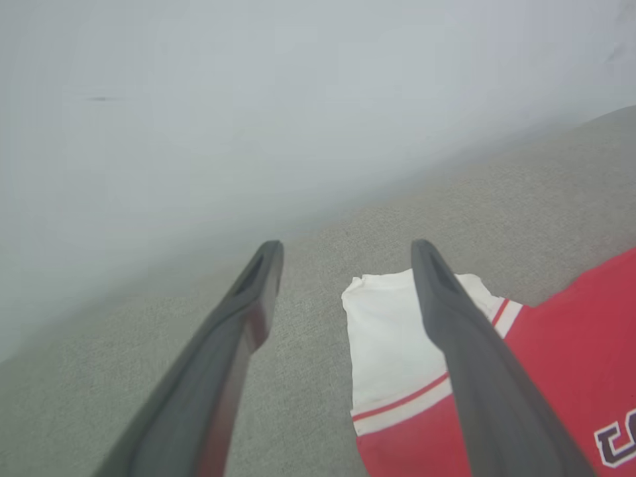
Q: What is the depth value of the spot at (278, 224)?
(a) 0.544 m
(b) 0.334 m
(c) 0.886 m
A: a
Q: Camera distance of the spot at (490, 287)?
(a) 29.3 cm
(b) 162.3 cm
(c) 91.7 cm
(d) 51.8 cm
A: a
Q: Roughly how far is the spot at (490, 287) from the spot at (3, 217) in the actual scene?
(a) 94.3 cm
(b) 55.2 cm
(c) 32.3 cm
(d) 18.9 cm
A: b
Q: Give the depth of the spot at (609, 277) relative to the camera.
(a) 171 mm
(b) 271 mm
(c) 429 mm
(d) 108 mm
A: b
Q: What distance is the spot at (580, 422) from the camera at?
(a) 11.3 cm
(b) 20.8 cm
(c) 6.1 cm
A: b
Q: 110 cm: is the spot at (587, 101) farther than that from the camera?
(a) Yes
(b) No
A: b
